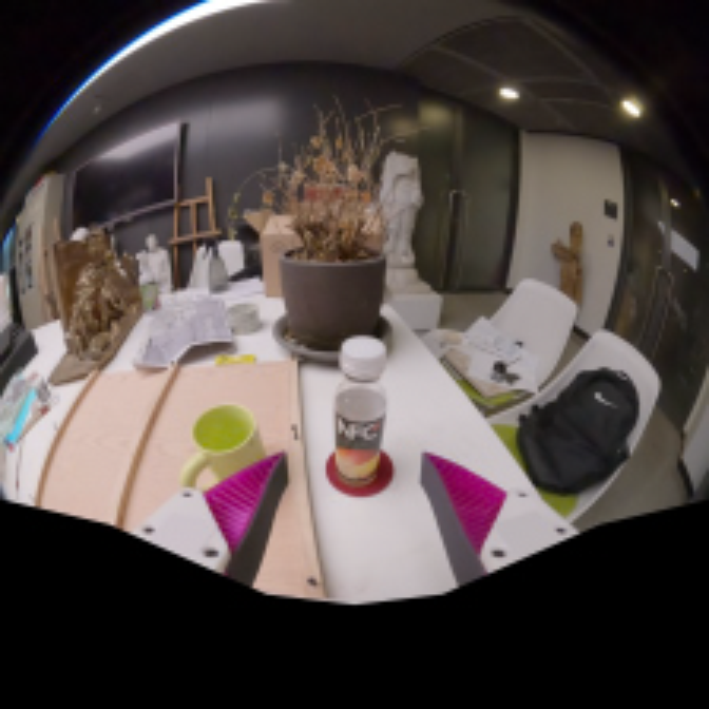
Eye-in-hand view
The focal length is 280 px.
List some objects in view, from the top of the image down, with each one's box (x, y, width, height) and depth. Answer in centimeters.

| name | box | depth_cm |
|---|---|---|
| white plaster statue | [380, 152, 50, 142] | 193.8 |
| wooden easel | [168, 177, 54, 111] | 202.8 |
| cardboard box | [260, 215, 41, 83] | 77.4 |
| white chair | [187, 241, 57, 47] | 167.3 |
| clear plastic bottle | [206, 241, 22, 53] | 91.0 |
| dark gray plant pot | [279, 250, 107, 101] | 51.6 |
| white chair | [491, 279, 88, 107] | 105.4 |
| clear plastic bottle | [336, 336, 50, 151] | 25.7 |
| green mug | [180, 405, 86, 82] | 31.7 |
| red round coaster | [326, 453, 66, 44] | 34.2 |

